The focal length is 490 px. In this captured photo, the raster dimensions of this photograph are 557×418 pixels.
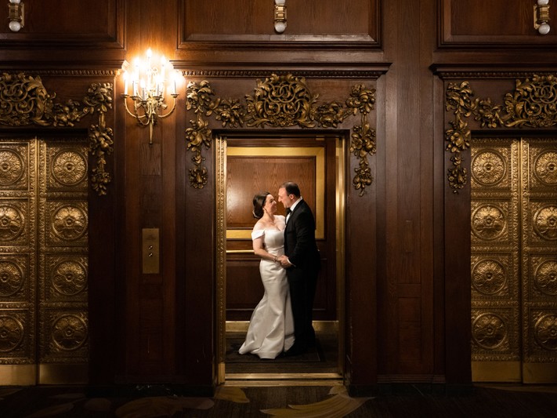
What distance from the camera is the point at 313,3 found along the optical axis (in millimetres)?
4333

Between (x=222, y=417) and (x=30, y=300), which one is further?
(x=30, y=300)

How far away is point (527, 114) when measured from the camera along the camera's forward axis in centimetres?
427

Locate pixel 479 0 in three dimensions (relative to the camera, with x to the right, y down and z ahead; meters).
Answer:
(1.78, -1.85, 4.30)

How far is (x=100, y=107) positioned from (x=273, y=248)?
238 centimetres

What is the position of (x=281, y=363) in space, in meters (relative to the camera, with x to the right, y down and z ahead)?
(0.03, 1.62, 5.11)

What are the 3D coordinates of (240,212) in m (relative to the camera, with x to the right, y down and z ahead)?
(-0.53, 0.05, 6.69)

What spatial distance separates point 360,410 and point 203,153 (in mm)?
2536

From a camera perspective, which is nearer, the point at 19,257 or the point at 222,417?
the point at 222,417

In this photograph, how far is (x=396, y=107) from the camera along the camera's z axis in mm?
4295

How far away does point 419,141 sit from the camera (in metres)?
4.30

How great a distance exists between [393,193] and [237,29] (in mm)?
2007

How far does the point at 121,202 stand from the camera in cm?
429

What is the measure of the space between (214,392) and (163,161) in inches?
82.1

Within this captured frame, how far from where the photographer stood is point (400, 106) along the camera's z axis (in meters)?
4.30

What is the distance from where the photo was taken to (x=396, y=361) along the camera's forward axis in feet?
14.2

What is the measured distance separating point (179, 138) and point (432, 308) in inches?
107

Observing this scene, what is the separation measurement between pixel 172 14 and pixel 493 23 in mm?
2844

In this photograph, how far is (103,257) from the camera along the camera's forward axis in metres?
4.29

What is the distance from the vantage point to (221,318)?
177 inches
